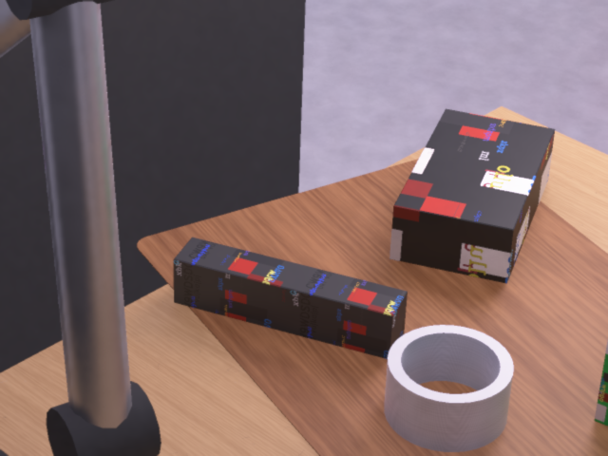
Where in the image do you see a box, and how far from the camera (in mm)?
(290,296), 1349 mm

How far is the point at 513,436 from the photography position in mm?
1270

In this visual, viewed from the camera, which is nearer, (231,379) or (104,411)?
(104,411)

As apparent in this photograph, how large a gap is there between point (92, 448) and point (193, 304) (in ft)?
1.112

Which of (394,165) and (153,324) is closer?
(153,324)

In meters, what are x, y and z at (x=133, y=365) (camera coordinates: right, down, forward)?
(-0.137, 0.110, 1.330)

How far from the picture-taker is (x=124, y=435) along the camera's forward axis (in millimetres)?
1076

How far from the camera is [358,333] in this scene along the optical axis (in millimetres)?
1342

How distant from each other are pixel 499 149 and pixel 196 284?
325 mm

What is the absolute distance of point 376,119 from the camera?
132.40 inches

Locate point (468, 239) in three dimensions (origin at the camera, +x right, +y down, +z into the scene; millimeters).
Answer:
(142, 10, 1428)

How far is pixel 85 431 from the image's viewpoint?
106.6cm

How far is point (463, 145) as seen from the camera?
4.996ft

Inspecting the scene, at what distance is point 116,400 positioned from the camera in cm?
106.6

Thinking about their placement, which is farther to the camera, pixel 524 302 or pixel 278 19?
pixel 278 19

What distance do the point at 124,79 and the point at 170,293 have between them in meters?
0.370

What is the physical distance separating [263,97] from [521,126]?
0.421 meters

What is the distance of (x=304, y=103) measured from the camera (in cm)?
340.9
